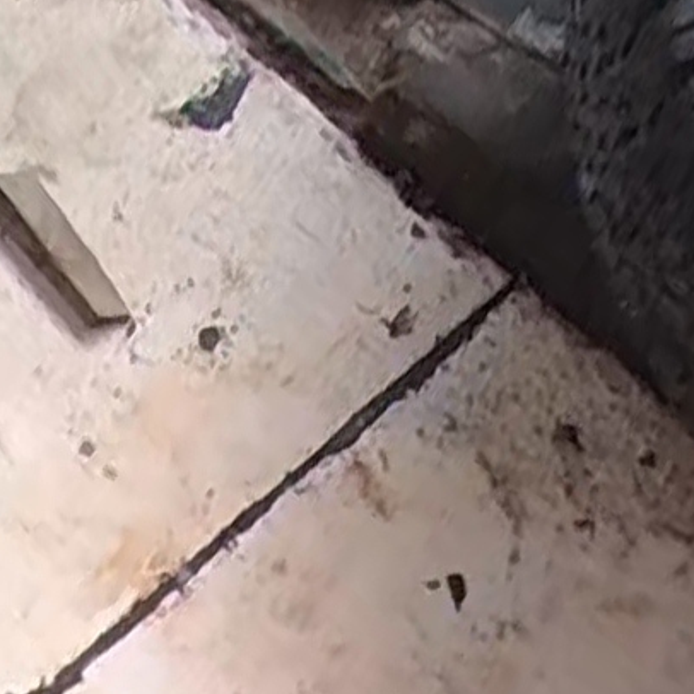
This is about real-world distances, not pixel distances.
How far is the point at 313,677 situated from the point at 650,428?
0.645 feet

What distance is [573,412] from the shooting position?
63.5 centimetres

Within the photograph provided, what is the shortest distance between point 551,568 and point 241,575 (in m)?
0.14

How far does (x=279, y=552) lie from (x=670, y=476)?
186 mm

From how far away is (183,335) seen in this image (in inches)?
26.01

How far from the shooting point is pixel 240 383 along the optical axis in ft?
2.13

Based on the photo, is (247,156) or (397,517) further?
(247,156)

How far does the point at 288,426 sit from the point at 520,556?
128mm

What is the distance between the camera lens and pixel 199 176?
0.70 meters

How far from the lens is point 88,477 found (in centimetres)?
63.1

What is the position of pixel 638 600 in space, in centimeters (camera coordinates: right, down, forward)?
(13.1, 11.4, 59.2)

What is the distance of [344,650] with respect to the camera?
587mm

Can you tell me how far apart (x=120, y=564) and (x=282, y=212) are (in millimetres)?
202

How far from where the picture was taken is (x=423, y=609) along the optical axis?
0.59m

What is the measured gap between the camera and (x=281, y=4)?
29.51 inches

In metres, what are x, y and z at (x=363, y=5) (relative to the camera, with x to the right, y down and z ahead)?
(0.009, -0.194, 0.734)

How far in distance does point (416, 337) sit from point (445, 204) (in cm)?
7.8

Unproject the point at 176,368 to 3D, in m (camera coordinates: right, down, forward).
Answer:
(-0.085, 0.011, 0.653)

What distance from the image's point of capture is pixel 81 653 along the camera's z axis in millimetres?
598

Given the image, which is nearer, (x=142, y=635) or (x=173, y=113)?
(x=142, y=635)
